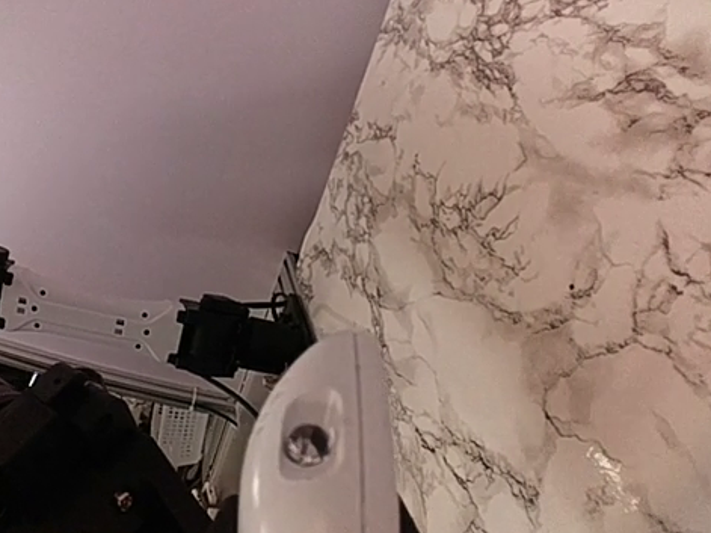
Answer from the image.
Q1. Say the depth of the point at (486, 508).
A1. roughly 24.8 cm

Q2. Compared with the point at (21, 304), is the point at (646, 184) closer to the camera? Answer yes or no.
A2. yes

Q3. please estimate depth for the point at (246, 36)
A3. roughly 65.5 cm

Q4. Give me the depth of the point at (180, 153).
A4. roughly 69.6 cm

